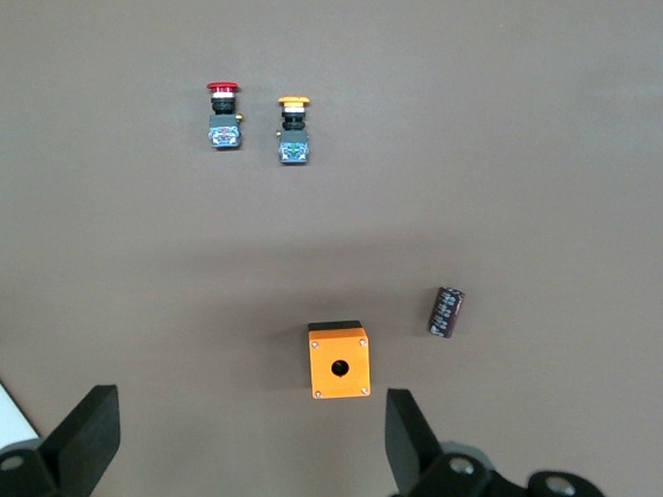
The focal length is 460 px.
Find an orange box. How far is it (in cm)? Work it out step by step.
Position in the image: (340, 374)
Endpoints: (337, 322), (341, 397)
Size in pixels = √((341 - 337)² + (397 - 322)²) = 75 px
Actual size ≈ 9.3 cm
Depth = focal length · actual size / size in pixels = 460 · 9.3 / 75 = 57.0 cm
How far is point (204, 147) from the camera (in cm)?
59.0
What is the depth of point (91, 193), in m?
0.601
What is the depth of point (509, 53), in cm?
56.8
